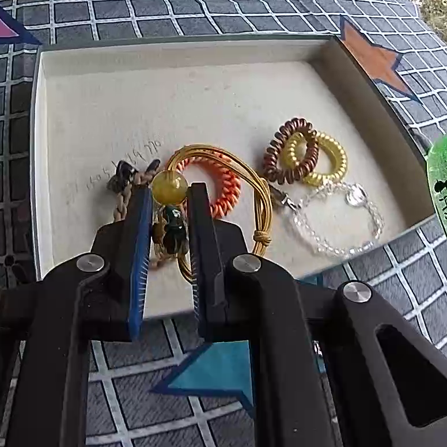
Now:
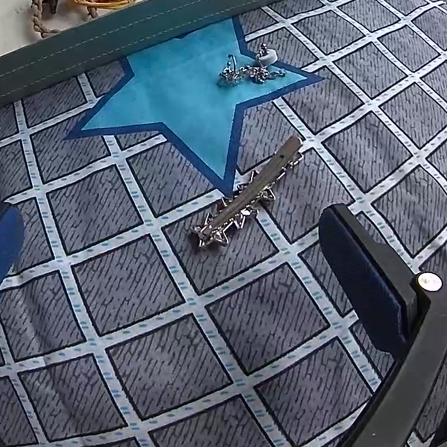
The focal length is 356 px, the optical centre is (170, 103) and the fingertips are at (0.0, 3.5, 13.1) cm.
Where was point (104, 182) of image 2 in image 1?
[186, 437]
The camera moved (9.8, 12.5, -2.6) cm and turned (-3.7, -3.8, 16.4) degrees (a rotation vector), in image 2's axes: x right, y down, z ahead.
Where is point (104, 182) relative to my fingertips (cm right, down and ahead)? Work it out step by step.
Same point in image 1: (186, 437)
Lens distortion: too large to triangulate
Depth ≈ 16.3 cm
Right of the camera = (x − centre x) × depth / focal length = (104 − 170) × 16.3 / 356 = -3.0 cm
Down from the camera = (y − centre y) × depth / focal length = (182 − 103) × 16.3 / 356 = 3.6 cm
Offset = (right, down, depth) − fingertips = (-3.0, 3.6, 16.3) − (0.0, 3.5, 13.1) = (-3.0, 0.1, 3.2) cm
Between the fingers? no
